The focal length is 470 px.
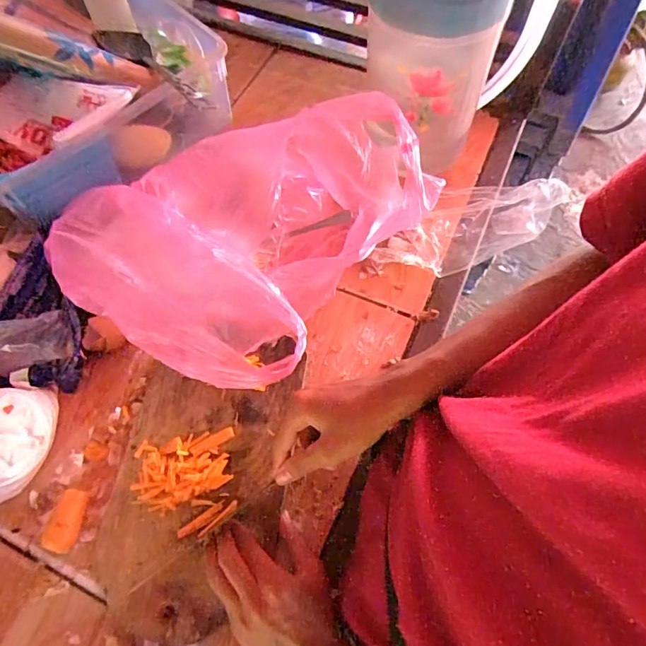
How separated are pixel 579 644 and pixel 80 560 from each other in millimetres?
437

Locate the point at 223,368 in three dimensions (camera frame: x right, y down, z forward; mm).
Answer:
(-86, 39, 403)

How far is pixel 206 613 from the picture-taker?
16.35 inches

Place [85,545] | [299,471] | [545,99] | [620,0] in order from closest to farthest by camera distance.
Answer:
[299,471], [85,545], [620,0], [545,99]

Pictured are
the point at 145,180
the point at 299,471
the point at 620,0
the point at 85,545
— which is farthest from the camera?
the point at 620,0

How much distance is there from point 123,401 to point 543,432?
44.2 centimetres

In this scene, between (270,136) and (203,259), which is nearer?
(203,259)

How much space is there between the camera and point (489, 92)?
60.3cm

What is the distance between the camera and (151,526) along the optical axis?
0.443 m

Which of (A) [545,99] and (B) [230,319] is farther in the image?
(A) [545,99]

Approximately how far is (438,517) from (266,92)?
69.8cm

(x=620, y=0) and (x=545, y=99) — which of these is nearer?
(x=620, y=0)

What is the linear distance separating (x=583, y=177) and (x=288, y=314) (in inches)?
79.16

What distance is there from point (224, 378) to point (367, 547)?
0.638ft

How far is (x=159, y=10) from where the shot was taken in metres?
0.664

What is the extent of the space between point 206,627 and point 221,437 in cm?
16.7

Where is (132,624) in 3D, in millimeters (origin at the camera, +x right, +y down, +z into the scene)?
(-169, 267, 412)

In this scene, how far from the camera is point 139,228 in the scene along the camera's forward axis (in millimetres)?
459

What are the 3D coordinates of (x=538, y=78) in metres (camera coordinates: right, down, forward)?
(0.311, -0.354, 0.672)

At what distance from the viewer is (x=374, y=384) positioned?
1.277 ft

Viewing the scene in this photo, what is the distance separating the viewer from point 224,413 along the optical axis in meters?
0.497

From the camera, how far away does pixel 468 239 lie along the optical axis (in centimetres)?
60.5

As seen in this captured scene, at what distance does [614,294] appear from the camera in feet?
0.753
